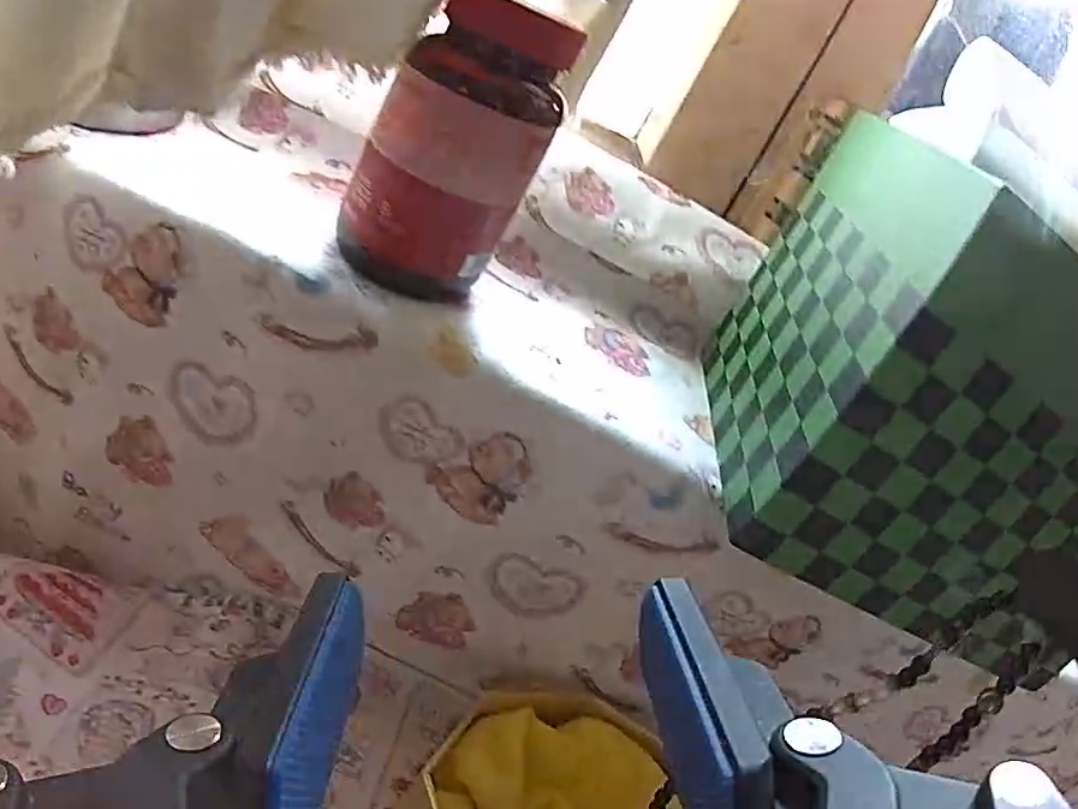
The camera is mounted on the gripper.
(1) Would rotating the camera to the left push the green checkered box at (929, 388) further from the centre of view?
[A] yes [B] no
Solution: [A] yes
(2) Working up from the photo's lower edge, would the brown bottle at (462, 134) be met later than the red lid at (475, 9)?
[A] yes [B] no
Solution: [B] no
(3) Swinging the camera to the left, is the green checkered box at (929, 388) lost from view earlier or later than the middle of the current shot?
[A] later [B] earlier
Solution: [B] earlier
